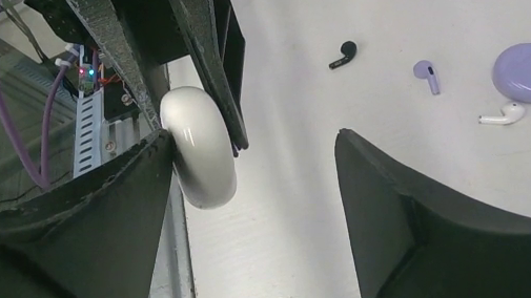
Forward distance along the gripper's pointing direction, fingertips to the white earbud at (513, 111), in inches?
4.1 in
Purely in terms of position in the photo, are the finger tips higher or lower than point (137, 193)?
Higher
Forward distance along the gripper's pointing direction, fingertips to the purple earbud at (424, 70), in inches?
6.0 in
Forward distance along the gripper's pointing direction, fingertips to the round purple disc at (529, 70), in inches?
5.0 in
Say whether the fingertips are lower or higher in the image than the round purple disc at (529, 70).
Lower
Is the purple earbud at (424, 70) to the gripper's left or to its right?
Right
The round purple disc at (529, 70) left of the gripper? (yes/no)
No
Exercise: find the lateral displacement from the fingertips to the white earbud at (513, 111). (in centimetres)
19.7 cm right
